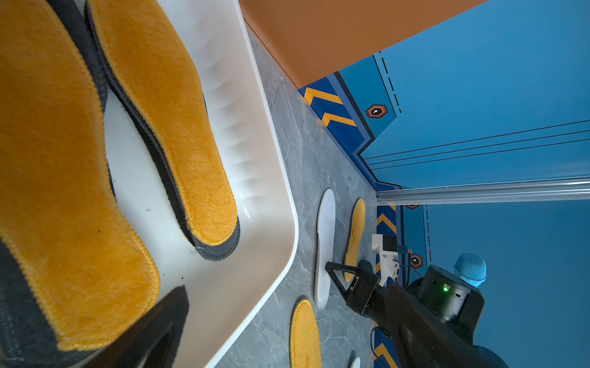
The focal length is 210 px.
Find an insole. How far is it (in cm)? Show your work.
Pixel: (152, 75)
Endpoints: (141, 136), (205, 105)
Size in pixels = √((205 - 141)² + (136 - 105)²) = 71 px
True size ≈ 6.4 cm
Distance from the camera = focal length · true size / size in pixels = 210 · 6.4 / 71 = 18.9 cm
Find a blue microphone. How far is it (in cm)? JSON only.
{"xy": [470, 265], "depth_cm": 39.8}
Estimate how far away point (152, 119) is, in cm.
17.2
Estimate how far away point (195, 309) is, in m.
0.196
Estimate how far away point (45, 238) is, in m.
0.121
